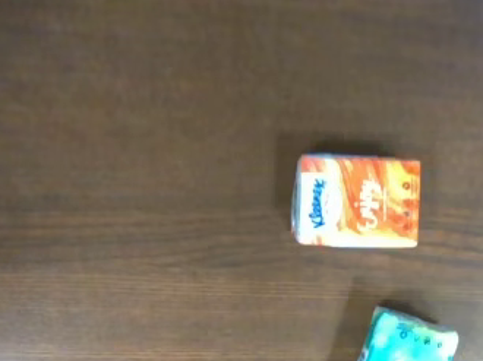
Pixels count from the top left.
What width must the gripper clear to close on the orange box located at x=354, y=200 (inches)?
The real-world width of the orange box located at x=354, y=200 is close to 2.1 in.
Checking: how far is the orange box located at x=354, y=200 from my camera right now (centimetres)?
Relative to the camera, the orange box located at x=354, y=200 sits at a depth of 28.9 cm.
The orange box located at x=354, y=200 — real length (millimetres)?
The estimated length of the orange box located at x=354, y=200 is 77 mm.
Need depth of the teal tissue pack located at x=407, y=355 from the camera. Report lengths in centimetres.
The teal tissue pack located at x=407, y=355 sits 29.3 cm from the camera.
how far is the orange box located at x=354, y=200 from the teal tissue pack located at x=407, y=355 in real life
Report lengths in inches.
The segment joining the teal tissue pack located at x=407, y=355 and the orange box located at x=354, y=200 has a length of 4.0 in.
